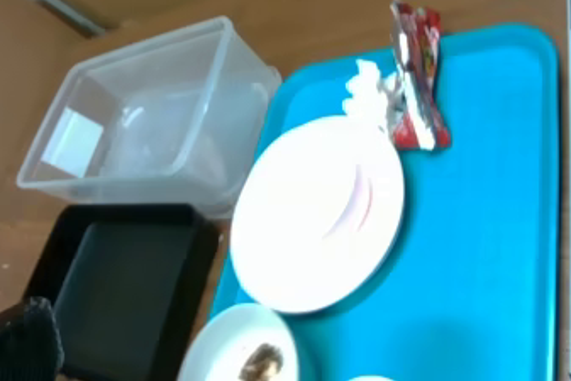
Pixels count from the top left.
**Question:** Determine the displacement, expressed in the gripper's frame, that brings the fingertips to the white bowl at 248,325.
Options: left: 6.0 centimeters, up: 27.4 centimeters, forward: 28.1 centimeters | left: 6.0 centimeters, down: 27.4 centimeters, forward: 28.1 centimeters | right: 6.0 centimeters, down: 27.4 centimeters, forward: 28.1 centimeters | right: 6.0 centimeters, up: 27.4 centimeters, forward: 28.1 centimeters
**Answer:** left: 6.0 centimeters, down: 27.4 centimeters, forward: 28.1 centimeters

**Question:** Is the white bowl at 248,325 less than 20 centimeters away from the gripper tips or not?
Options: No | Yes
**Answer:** No

